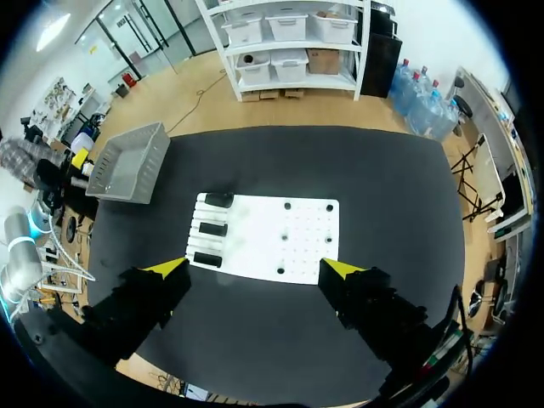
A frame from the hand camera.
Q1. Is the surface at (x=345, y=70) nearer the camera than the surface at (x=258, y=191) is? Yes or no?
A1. No

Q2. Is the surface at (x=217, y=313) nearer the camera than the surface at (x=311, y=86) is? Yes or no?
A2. Yes

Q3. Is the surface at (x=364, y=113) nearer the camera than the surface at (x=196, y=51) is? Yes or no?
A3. Yes

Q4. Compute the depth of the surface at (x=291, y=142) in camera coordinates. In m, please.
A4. 0.40

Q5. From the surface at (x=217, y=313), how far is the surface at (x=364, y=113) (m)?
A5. 1.70

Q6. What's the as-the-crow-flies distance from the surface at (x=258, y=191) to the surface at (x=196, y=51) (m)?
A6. 3.61

